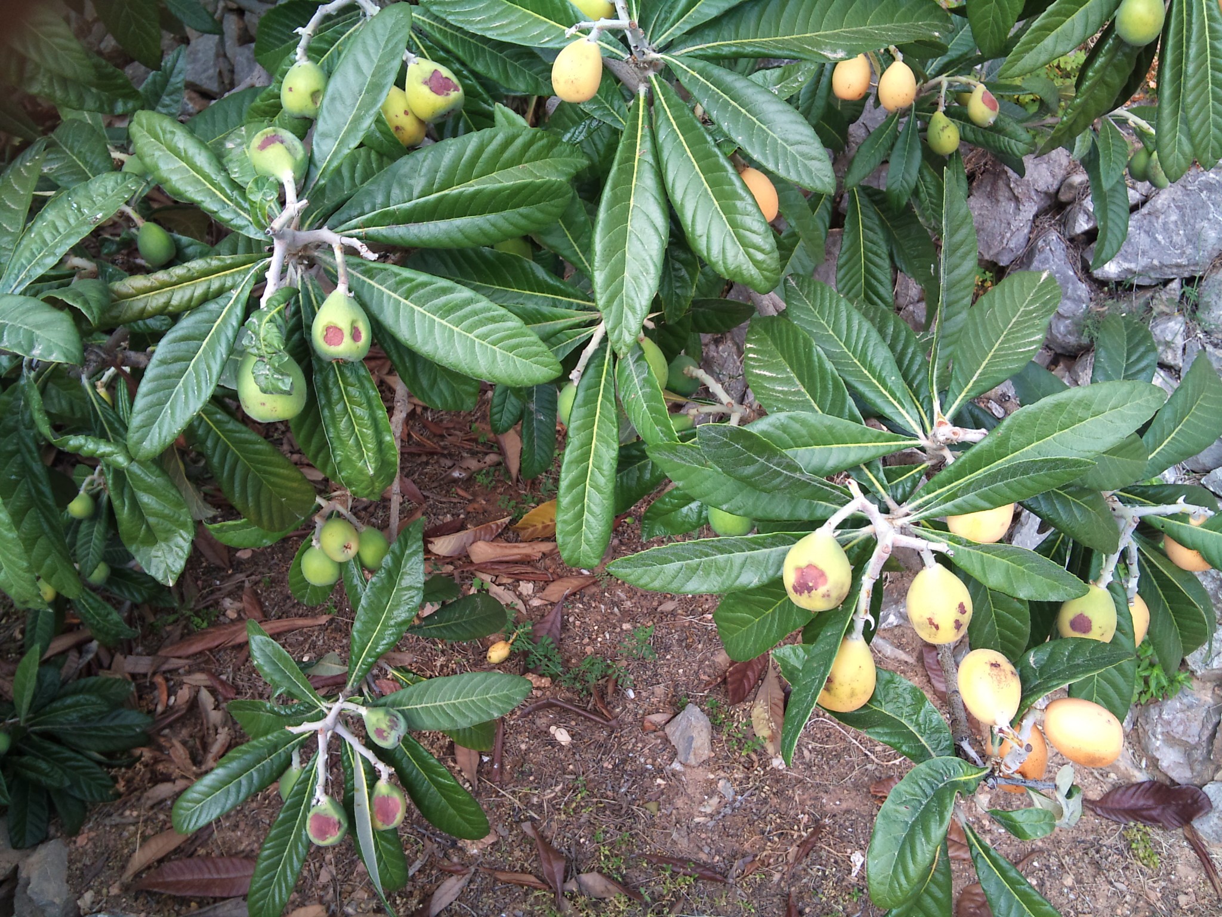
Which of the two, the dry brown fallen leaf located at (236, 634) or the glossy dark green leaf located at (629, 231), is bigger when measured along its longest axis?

the dry brown fallen leaf

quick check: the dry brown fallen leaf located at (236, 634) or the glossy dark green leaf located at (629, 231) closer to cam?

the glossy dark green leaf

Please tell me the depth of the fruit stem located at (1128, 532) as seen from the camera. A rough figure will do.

62 centimeters

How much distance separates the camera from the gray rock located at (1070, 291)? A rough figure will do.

117 centimeters

